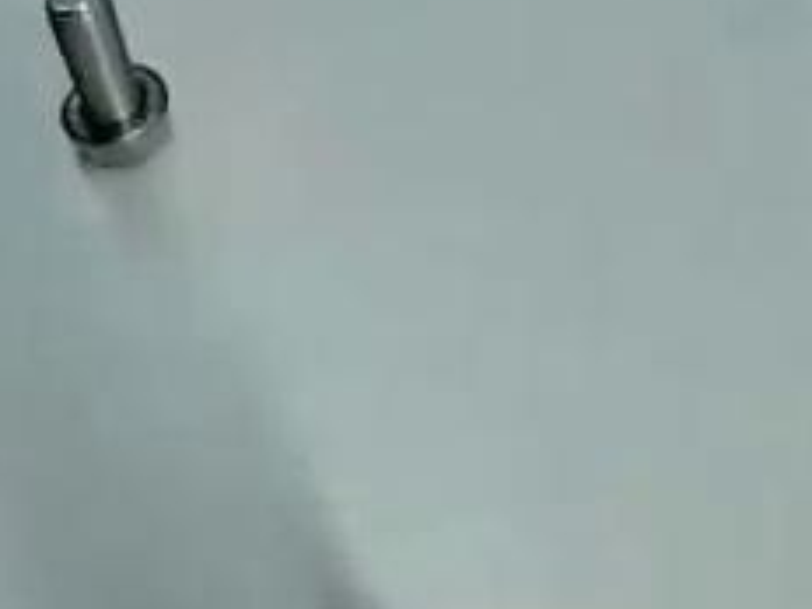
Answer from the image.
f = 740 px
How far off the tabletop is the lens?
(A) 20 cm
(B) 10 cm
A
